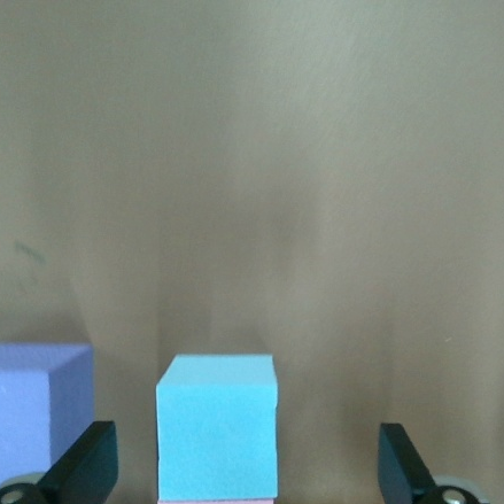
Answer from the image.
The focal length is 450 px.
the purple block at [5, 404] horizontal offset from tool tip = 119 mm left
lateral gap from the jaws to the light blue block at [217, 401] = 18 mm left
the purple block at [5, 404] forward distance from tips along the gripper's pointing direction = 46 mm
